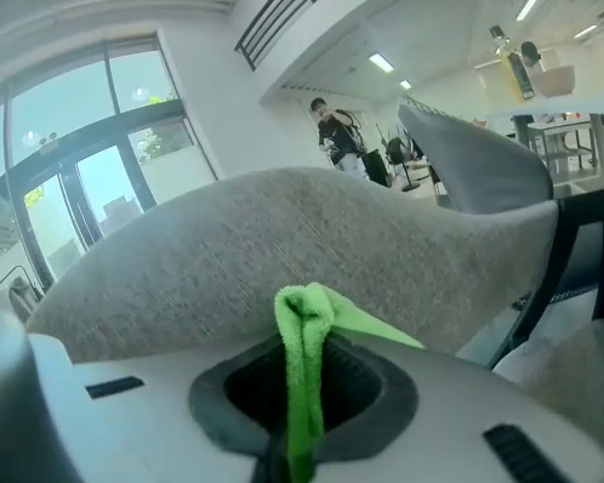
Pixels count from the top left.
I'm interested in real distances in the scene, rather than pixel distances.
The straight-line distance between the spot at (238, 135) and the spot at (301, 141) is four feet.
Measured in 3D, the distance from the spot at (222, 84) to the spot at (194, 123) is three feet.
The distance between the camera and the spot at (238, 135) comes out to eight feet.
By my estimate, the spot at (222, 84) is seven feet from the camera.
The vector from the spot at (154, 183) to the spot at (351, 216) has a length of nine feet.
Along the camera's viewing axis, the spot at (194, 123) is seven feet out.
